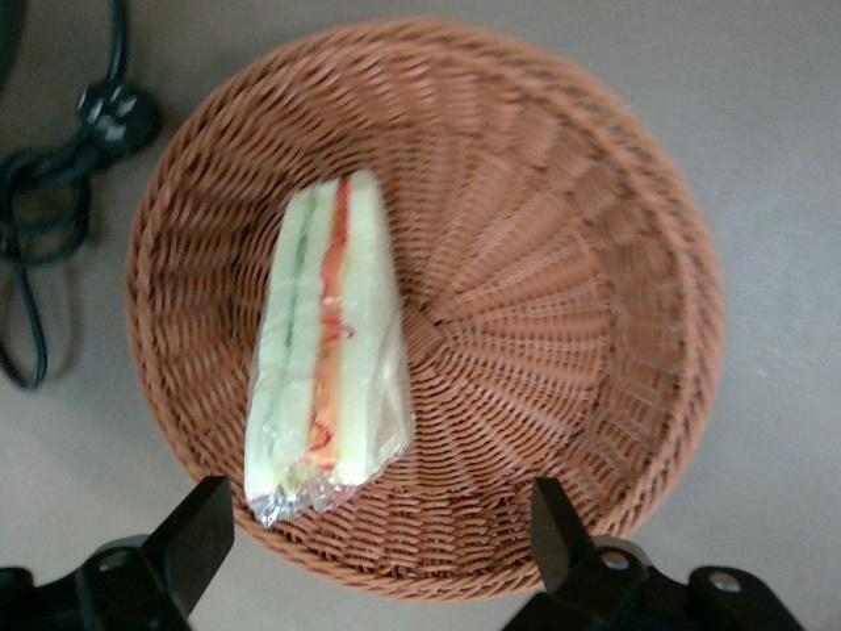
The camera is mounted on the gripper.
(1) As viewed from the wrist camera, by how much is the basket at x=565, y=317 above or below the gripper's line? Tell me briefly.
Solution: 37 millimetres up in the tool frame.
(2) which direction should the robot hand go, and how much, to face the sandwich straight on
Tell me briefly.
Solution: It needs 27 millimetres left and 33 millimetres up.
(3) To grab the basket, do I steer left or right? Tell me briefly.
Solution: Right, no doubt.
